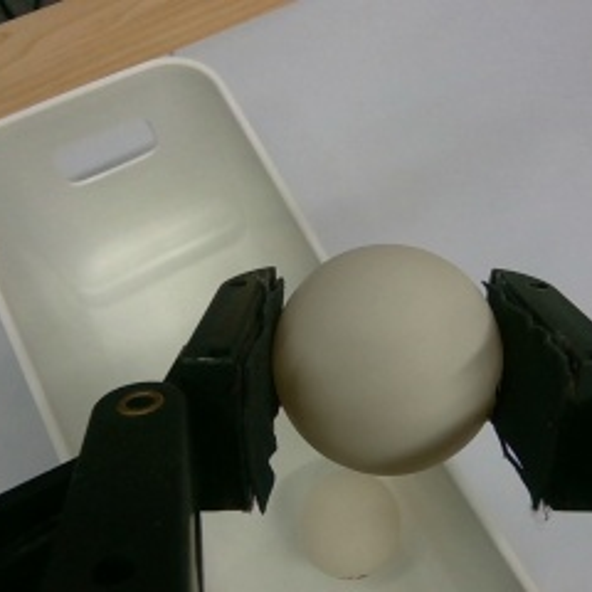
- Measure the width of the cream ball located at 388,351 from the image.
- About 1.5 inches.
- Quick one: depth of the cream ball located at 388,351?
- I'd estimate 3.4 inches.
